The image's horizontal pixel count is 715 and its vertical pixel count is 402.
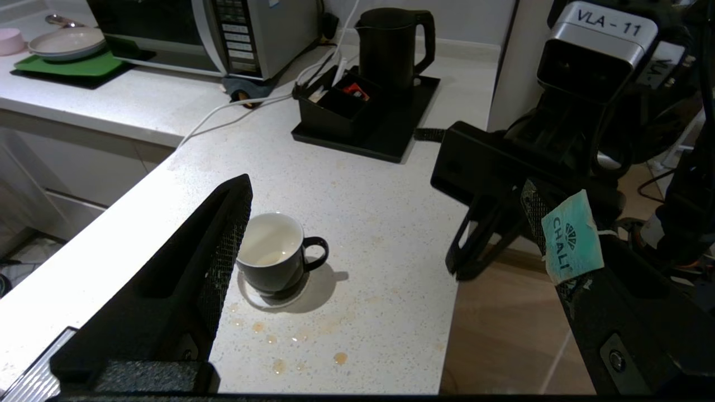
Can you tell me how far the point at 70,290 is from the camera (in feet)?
1.671

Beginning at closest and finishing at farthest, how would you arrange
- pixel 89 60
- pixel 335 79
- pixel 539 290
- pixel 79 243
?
pixel 79 243 → pixel 335 79 → pixel 89 60 → pixel 539 290

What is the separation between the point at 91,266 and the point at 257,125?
0.417 metres

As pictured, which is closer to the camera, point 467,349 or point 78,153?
point 78,153

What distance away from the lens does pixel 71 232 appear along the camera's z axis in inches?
57.04

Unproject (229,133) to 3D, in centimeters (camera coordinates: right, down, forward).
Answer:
(-27.3, -15.8, 78.5)

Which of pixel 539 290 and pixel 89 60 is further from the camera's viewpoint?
pixel 539 290

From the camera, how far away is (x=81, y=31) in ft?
3.689

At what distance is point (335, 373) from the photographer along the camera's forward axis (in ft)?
1.410

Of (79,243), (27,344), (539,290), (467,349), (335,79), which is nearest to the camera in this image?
(27,344)

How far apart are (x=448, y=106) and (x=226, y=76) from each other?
552 mm

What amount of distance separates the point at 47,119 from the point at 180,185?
615mm

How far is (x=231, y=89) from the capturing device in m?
0.869

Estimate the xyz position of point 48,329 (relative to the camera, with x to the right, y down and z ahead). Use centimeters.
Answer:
(-39.7, 16.0, 46.7)

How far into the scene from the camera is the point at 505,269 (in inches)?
59.43

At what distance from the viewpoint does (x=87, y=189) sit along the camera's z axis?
1.167m

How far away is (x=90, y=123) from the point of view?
2.874 feet

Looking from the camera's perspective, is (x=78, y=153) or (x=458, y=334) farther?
(x=458, y=334)

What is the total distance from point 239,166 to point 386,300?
0.395 meters

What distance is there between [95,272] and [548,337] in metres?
1.390

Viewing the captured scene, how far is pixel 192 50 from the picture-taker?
0.896 meters

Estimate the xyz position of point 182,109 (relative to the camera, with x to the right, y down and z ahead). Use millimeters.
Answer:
(-413, -229, 862)

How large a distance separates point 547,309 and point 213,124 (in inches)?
52.52
